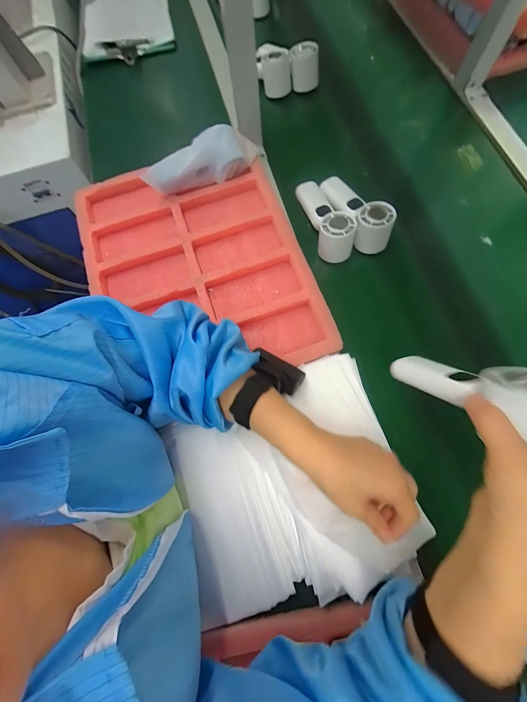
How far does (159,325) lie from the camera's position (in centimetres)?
27.9

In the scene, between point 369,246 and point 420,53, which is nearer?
point 369,246

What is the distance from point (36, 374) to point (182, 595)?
23.6cm

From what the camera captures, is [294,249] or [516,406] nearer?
[516,406]

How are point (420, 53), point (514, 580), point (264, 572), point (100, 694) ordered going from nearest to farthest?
point (100, 694), point (514, 580), point (264, 572), point (420, 53)

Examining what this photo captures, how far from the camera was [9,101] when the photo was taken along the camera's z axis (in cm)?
53.4

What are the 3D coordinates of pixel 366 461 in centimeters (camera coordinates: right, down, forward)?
(9.7, 10.4, 25.5)

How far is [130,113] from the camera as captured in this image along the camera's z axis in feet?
2.384

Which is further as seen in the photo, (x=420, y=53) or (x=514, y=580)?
(x=420, y=53)

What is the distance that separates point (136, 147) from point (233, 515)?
1059 millimetres

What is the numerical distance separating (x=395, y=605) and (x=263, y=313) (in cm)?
34.5

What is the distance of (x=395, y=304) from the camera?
3.012 feet

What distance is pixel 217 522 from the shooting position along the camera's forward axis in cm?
35.9

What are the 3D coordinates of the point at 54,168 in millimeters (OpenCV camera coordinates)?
(-396, -346, 515)

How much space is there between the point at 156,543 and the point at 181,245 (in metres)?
0.396

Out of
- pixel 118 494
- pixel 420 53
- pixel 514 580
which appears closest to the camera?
pixel 514 580

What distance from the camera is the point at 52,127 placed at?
21.61 inches

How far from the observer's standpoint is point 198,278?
41.6 cm

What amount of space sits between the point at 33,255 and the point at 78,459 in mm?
691

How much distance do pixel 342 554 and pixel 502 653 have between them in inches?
5.18

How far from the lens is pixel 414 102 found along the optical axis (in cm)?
64.0

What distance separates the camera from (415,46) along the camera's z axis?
21.64 inches

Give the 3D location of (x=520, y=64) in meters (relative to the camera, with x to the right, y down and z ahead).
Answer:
(0.503, -0.561, 0.531)
